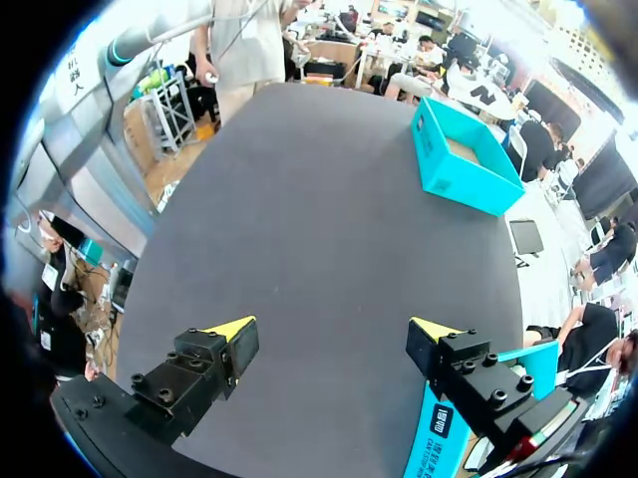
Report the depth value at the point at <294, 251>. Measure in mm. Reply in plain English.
Judging by eye, the point at <294, 251> is 389 millimetres from the camera.

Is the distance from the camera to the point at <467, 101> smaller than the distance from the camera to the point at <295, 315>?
No

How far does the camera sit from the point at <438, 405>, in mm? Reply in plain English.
Measured from the camera, the point at <438, 405> is 236 millimetres away.

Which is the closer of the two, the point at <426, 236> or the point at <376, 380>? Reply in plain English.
In this photo, of the point at <426, 236> and the point at <376, 380>, the one closer to the camera is the point at <376, 380>.

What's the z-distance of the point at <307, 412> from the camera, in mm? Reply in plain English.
The distance from the camera to the point at <307, 412> is 262 millimetres.

